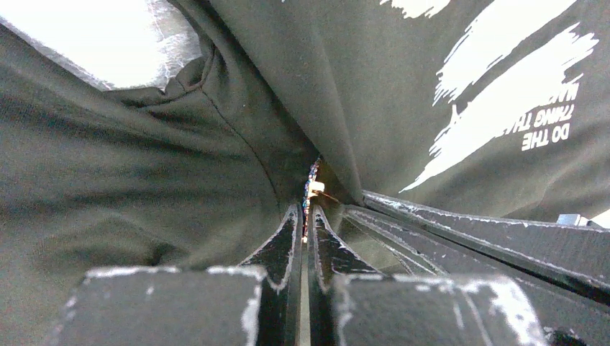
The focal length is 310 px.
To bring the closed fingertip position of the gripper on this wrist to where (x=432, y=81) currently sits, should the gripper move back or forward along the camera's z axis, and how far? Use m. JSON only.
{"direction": "forward", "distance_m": 0.031}

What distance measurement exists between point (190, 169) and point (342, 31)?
9.0 centimetres

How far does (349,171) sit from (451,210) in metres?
0.111

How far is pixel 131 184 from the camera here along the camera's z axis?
126mm

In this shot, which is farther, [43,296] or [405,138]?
[405,138]

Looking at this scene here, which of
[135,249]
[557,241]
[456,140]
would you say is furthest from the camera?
[456,140]

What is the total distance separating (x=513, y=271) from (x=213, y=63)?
12.7 cm

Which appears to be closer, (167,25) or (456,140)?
(167,25)

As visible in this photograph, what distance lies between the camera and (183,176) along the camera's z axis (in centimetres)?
13.4

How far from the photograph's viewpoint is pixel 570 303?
0.078m

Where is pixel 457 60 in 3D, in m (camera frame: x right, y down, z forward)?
(0.088, -0.067, 0.185)

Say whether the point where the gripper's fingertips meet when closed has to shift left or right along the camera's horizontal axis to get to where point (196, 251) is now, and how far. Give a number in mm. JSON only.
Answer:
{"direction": "left", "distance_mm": 51}

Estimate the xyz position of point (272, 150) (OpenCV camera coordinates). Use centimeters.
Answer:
(-1.8, -1.1, 14.5)

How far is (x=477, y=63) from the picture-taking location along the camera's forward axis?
192 millimetres

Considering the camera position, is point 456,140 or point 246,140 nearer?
point 246,140

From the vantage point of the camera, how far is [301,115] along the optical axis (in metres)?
0.130

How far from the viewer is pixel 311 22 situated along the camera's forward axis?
121 millimetres

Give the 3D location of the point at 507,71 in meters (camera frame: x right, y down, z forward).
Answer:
(0.131, -0.068, 0.205)

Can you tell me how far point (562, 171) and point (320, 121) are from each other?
23.0cm

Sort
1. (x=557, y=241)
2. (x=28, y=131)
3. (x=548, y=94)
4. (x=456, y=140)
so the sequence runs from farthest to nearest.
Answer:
1. (x=548, y=94)
2. (x=456, y=140)
3. (x=28, y=131)
4. (x=557, y=241)

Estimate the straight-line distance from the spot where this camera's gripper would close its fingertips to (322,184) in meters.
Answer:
0.016

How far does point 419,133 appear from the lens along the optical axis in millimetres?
187

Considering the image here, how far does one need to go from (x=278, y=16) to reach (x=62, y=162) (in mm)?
96

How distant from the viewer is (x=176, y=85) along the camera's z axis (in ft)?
0.395

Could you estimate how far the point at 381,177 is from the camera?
0.590 feet

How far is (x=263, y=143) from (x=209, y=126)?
25 millimetres

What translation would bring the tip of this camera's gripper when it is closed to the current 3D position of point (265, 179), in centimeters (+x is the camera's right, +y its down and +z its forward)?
(-1.9, -1.6, 0.0)
